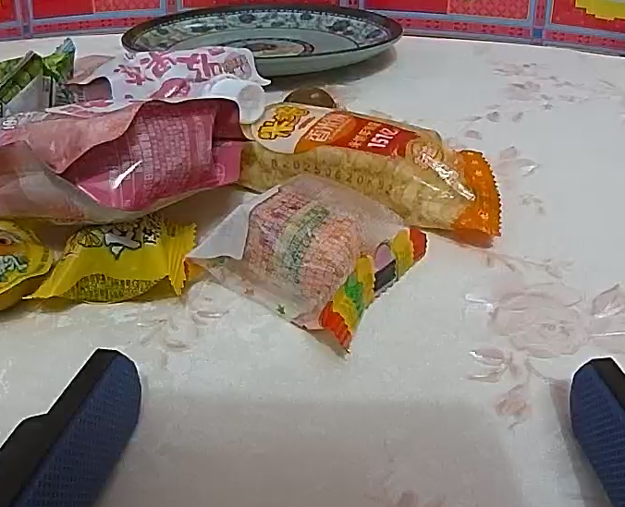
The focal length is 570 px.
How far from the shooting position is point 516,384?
12.1 centimetres

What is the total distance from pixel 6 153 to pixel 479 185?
0.461 ft

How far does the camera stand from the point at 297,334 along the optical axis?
0.14 meters

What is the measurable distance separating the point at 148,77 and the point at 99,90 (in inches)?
0.77

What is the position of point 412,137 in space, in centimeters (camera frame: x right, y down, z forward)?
(3.2, -3.8, 18.0)

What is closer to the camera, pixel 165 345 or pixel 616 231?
pixel 165 345

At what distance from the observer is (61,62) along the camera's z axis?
0.771 feet

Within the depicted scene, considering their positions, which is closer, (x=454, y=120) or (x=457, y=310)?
(x=457, y=310)

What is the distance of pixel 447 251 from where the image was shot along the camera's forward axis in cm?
16.3

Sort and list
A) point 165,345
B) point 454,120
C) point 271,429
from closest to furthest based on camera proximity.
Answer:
1. point 271,429
2. point 165,345
3. point 454,120

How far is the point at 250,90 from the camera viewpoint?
0.617 feet

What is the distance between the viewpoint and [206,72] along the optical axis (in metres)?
0.21

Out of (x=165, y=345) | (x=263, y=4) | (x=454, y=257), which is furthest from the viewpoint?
(x=263, y=4)

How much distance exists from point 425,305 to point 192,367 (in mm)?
61

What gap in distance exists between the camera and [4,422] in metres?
0.11

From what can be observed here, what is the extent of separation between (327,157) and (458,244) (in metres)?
0.05

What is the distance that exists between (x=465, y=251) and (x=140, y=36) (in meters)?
0.27

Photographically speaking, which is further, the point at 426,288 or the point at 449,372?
the point at 426,288

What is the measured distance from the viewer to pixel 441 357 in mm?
129

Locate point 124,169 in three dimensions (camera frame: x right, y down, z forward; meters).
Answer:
(-0.044, -0.019, 0.127)

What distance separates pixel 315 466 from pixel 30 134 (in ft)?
0.34

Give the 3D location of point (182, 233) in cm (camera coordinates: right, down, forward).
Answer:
(-3.5, -0.5, 15.2)

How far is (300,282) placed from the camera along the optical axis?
0.13 meters
